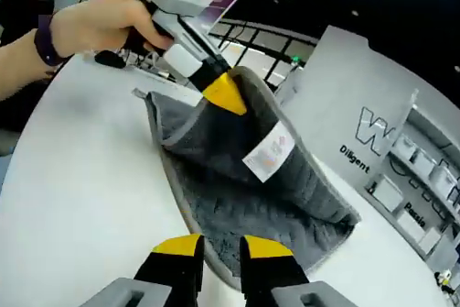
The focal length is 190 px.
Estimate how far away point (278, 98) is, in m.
2.603
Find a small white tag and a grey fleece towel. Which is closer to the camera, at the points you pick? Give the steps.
Small white tag: at (266, 158), depth ≈ 17.1 cm
Grey fleece towel: at (296, 210), depth ≈ 23.9 cm
Comparison: 17.1 < 23.9
Answer: small white tag
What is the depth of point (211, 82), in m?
0.169
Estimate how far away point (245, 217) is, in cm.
18.8
